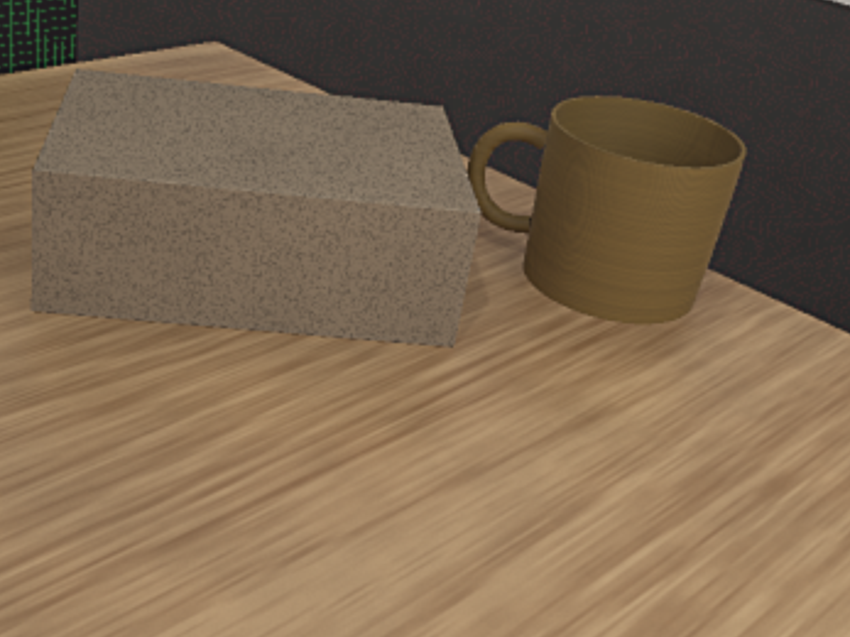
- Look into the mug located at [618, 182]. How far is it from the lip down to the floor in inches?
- About 3.4 inches
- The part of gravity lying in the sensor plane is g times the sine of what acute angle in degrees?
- About 61 degrees
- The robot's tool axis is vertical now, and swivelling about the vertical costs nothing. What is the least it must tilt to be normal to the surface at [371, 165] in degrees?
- About 0 degrees
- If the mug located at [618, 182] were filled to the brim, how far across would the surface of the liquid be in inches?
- About 3.8 inches
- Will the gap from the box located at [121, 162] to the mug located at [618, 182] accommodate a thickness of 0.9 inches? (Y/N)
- N
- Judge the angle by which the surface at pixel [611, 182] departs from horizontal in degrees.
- About 89 degrees
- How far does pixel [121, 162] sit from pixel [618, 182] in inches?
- About 9.5 inches
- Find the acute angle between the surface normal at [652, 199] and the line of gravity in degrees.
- About 89 degrees
